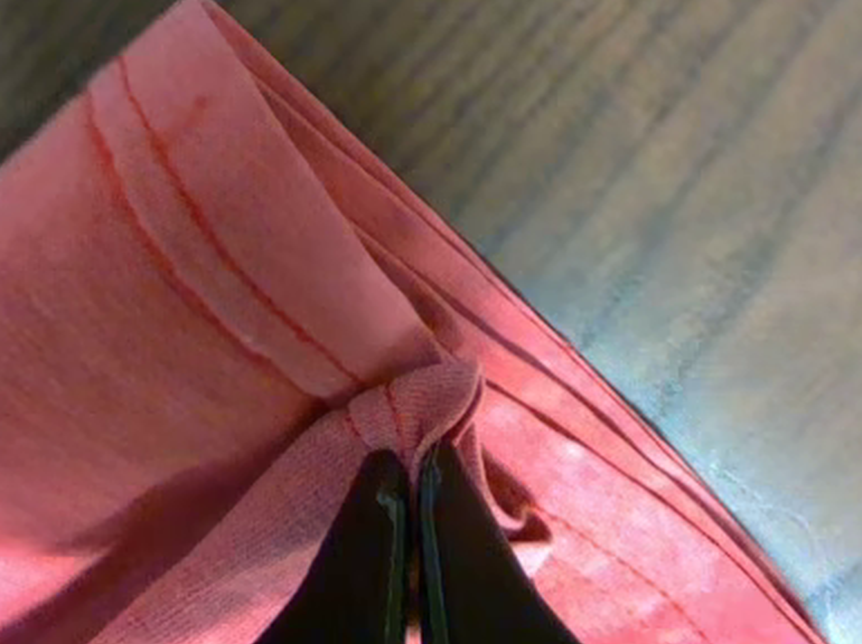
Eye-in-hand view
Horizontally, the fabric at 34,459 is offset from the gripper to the left.
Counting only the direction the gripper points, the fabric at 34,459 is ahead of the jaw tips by 11 millimetres.
